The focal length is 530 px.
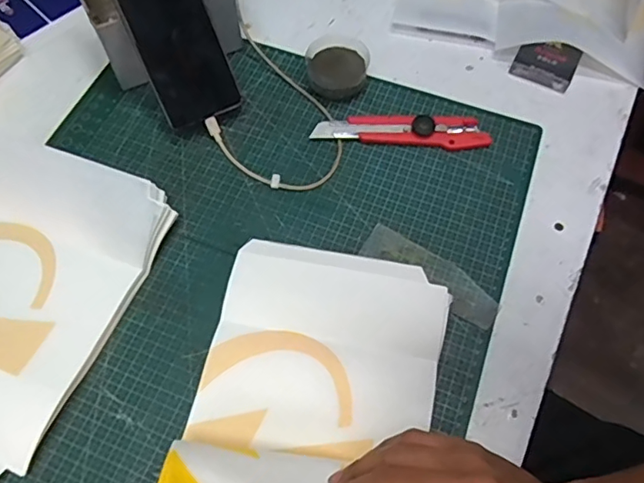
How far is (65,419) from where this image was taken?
39.8 cm

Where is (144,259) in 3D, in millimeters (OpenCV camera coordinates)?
(-151, 15, 447)

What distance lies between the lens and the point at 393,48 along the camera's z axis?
57.9 cm

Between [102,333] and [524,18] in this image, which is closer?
[102,333]

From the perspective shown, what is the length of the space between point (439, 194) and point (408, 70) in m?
0.158

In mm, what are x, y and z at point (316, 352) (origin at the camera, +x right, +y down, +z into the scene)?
(-4, 86, 409)

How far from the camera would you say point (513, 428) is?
40.1cm

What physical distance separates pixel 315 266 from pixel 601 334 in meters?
0.934

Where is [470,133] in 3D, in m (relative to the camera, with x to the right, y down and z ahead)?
(0.144, -0.105, 0.514)

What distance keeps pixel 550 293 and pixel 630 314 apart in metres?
0.846

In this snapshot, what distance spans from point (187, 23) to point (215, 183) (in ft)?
0.491

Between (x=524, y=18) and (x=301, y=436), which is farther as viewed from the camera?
(x=524, y=18)

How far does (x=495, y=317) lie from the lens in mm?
438

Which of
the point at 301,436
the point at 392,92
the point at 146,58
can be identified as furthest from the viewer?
the point at 392,92

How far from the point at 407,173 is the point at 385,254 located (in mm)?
90

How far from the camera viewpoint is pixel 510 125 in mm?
530

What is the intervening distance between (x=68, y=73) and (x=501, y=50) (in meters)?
0.465

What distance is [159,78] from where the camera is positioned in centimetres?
48.9

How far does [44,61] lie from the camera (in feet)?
1.869

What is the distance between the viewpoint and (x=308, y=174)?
19.61 inches

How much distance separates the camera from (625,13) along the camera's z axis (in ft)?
1.945

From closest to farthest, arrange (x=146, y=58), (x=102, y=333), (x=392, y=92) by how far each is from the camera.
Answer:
(x=102, y=333)
(x=146, y=58)
(x=392, y=92)
